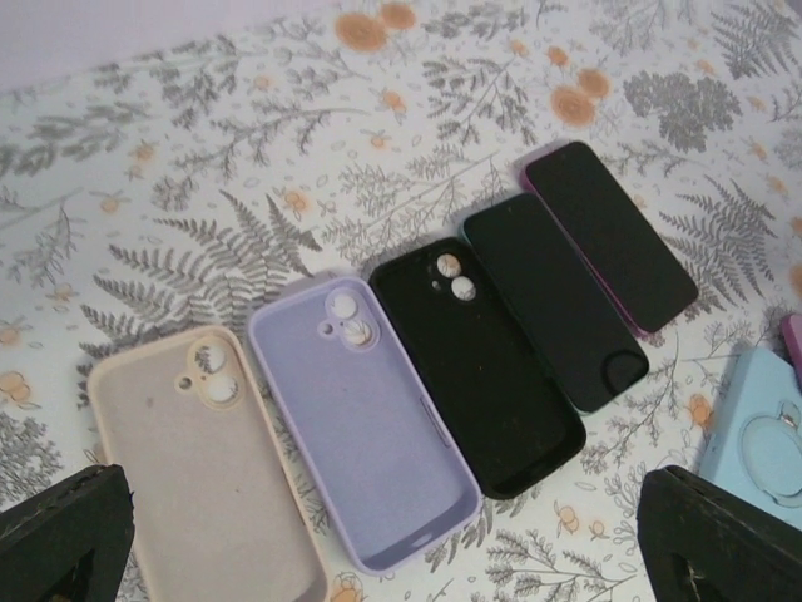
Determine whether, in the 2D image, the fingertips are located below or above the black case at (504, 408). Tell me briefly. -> In the 2D image, the fingertips are below the black case at (504, 408).
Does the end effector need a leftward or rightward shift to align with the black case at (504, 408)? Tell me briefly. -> Right, I think.
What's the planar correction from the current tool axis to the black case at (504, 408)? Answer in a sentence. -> The in-plane displacement from the gripper axis to the black case at (504, 408) amounts to 7.1 cm right and 11.9 cm down.
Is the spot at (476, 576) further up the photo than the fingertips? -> No.
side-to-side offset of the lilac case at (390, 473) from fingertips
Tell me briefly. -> Something like 0.4 cm right.
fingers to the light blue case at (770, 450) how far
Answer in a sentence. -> The gap is 36.1 cm.
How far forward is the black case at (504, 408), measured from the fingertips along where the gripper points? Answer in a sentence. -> The black case at (504, 408) is 18.9 cm ahead.
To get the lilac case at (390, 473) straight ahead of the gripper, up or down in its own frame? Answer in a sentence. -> In the gripper frame, pointing straight at the lilac case at (390, 473) requires the gripper to move down.
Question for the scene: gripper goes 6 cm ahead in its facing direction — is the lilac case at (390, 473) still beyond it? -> yes
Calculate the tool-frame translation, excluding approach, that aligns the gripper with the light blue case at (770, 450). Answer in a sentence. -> It's 24.9 cm right and 16.2 cm down in the gripper's frame.
